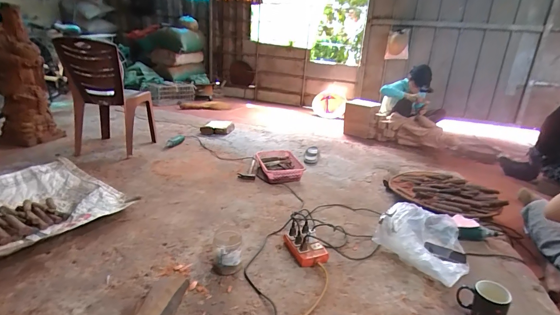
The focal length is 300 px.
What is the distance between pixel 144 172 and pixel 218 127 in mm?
685

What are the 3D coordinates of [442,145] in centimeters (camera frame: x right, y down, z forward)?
(119.5, -9.2, 210.2)

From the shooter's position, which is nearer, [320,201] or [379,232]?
[379,232]

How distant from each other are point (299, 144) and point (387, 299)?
1368 mm

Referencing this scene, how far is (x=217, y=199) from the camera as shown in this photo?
134.8 centimetres

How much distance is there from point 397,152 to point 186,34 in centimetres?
182.7

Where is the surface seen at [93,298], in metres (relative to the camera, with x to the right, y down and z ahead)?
(-0.485, 0.367, 0.813)

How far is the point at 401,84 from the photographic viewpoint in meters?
2.123

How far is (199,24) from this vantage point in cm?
220.1

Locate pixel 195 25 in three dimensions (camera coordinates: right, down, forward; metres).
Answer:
(-0.623, -0.976, 2.190)

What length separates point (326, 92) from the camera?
279.8 cm

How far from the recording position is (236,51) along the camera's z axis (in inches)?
96.68

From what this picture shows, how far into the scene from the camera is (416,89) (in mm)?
2075

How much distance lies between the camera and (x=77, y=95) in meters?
1.493

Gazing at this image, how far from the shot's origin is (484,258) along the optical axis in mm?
998

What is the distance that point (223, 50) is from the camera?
260.4 cm

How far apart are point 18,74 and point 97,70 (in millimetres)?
411

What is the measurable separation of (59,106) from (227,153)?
1.216 m

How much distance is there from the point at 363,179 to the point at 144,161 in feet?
3.924

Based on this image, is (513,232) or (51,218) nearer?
(51,218)

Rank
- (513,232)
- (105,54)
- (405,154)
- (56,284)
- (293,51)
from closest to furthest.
(56,284)
(513,232)
(105,54)
(405,154)
(293,51)

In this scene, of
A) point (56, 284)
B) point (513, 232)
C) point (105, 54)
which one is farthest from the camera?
point (105, 54)
